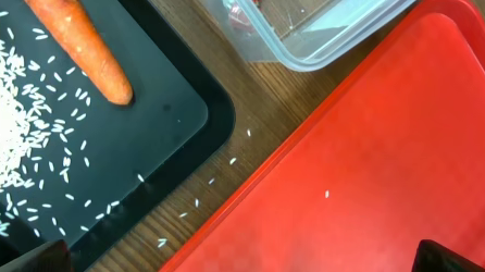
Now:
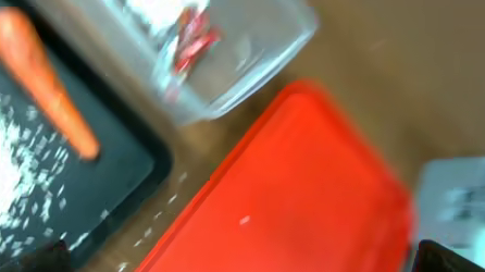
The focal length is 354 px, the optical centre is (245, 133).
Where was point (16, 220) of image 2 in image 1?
[28, 182]
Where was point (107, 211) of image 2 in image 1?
[143, 175]
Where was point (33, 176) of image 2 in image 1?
[45, 127]
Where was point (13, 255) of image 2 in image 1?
[28, 222]
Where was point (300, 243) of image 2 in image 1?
[398, 226]
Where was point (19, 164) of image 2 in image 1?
[25, 110]
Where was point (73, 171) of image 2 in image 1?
[99, 119]
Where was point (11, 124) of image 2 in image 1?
[11, 54]
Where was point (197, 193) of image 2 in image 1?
[267, 154]
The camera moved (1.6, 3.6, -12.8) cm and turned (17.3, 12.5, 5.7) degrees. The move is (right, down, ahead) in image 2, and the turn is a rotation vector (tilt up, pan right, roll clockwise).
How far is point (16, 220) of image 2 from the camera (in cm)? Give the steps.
Match in image 1: (28, 182)
Lens distortion: small
With the camera's turn undone = (28, 182) rotated by (-17.3, -12.5, -5.7) degrees = (-120, 357)
Parallax in y = 357 − 220 = 137 px
Pixels from centre = 357 − 133 = 224 px
Depth = (focal length × move down − pixels from centre × move ahead) / parallax = (354 × 3.6 − 224 × (-12.8)) / 137 = (1274.4 − (-2867.2)) / 137 = 4141.6 / 137 = 30.2 cm
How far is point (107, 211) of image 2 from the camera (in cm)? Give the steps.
Match in image 1: (143, 175)
Lens distortion: small
With the camera's turn undone = (143, 175) rotated by (-17.3, -12.5, -5.7) degrees = (48, 319)
Parallax in y = 319 − 211 = 108 px
Pixels from centre = 319 − 133 = 186 px
Depth = (focal length × move down − pixels from centre × move ahead) / parallax = (354 × 3.6 − 186 × (-12.8)) / 108 = (1274.4 − (-2380.8)) / 108 = 3655.2 / 108 = 33.8 cm
